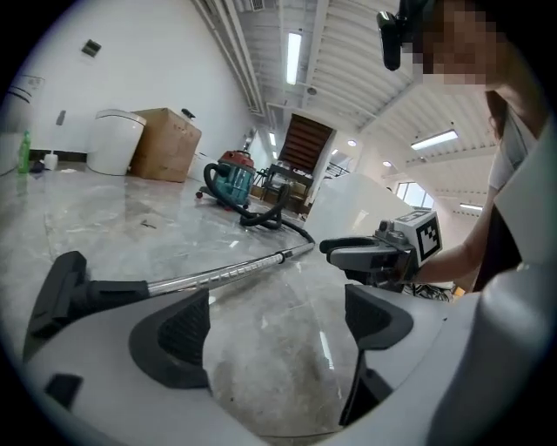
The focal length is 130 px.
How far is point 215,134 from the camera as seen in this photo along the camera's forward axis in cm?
253.1

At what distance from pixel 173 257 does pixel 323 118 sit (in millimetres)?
4176

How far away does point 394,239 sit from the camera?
16.6cm

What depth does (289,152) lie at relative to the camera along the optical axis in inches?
180.19

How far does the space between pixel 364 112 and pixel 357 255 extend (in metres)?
3.883

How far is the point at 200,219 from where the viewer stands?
53.6cm

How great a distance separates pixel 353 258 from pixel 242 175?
95.2cm

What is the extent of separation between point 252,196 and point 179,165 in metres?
2.162

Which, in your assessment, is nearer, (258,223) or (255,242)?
(255,242)

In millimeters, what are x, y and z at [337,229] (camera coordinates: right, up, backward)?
(393, -48, -832)

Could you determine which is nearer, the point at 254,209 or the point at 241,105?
the point at 254,209

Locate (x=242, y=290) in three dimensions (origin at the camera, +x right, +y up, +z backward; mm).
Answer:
(-77, -147, -261)

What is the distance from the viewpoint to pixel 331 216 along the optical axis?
36.12 inches

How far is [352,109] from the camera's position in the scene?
91.48 inches

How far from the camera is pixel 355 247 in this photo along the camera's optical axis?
0.170 m

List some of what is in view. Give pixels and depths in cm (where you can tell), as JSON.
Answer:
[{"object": "nozzle", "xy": [56, 292]}, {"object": "cardboard box", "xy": [166, 144], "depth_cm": 87.5}]

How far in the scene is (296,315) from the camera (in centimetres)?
24.3

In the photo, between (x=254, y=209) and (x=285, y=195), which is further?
(x=254, y=209)
